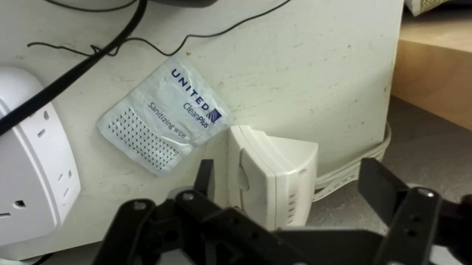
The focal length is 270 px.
Q1. Which direction, left or right, in the image should the wipe packet @ (165, 114) be carried to place it onto the outlet block @ (31, 165)?
(A) right (B) left
A1. (B)

Q2. Suppose two grippers wait at opposite side edges of the image. Which one, right or left, has the shorter reach to the outlet block @ (31, 165)?
(A) left (B) right
A2. (A)

Q3. Turn the image a quarter turn anticlockwise: which of the outlet block @ (31, 165) or the wipe packet @ (165, 114) is then nearer the right-hand edge?
(A) the outlet block (B) the wipe packet
A3. (A)

